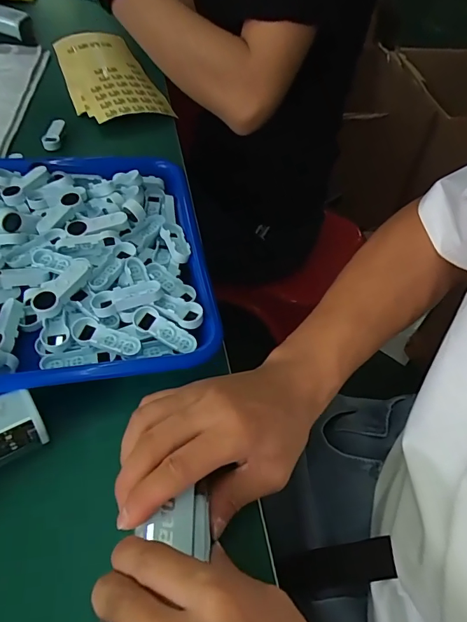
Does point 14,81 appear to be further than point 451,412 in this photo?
Yes

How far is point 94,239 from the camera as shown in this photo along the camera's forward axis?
0.335 meters

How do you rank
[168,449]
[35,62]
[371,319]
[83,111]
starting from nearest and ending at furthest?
[168,449]
[371,319]
[83,111]
[35,62]

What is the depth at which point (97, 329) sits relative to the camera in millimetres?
304

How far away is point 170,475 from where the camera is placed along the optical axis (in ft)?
0.706

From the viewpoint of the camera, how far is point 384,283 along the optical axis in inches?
12.05

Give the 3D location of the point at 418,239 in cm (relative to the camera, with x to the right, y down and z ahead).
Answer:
(13.9, -5.4, 31.8)

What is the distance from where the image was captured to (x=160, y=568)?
0.176m

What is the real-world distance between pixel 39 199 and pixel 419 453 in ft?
1.189

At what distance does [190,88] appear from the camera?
0.419 meters

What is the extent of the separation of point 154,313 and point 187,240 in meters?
0.080

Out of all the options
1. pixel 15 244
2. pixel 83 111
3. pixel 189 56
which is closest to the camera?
pixel 15 244

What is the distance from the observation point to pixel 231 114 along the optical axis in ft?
1.394

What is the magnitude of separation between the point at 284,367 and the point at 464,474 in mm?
119

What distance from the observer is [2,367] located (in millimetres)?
280

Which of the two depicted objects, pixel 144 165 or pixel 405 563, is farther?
pixel 144 165

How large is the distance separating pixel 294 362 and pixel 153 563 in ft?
0.488

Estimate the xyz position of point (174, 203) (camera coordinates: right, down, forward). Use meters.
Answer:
(-0.056, -0.101, 0.400)

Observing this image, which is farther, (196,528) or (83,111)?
(83,111)

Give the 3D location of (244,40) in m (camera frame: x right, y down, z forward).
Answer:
(0.010, -0.251, 0.394)

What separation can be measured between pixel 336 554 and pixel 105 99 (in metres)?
0.519

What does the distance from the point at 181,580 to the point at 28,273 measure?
25.0cm

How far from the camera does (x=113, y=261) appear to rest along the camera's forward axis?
0.334 metres
